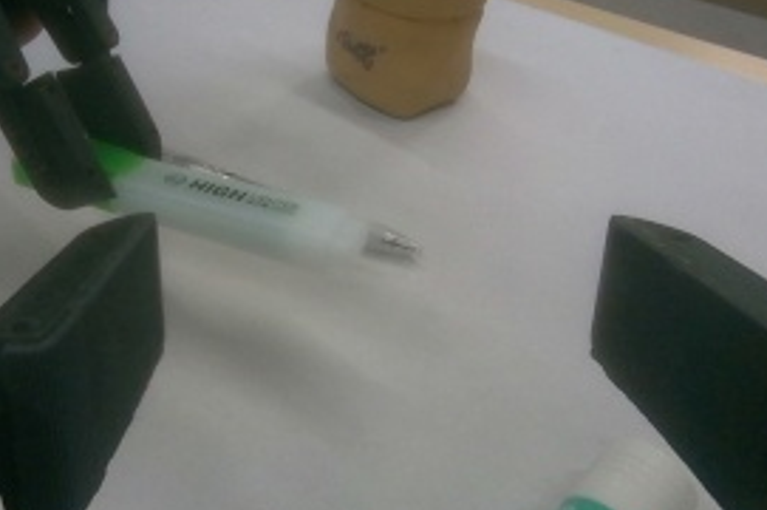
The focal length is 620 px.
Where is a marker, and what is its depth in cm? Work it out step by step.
Location: (227, 211)
Edges: (243, 248), (261, 186)
Size in the image = sqrt((261 - 243)^2 + (248 - 186)^2) = 65 px
Actual size ≈ 2.0 cm
Depth = focal length * actual size / size in the image = 620 * 2.0 / 65 = 19.1 cm
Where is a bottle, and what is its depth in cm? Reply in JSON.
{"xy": [629, 508], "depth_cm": 15.2}
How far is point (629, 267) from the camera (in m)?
0.090
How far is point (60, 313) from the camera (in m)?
0.068
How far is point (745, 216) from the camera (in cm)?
28.6
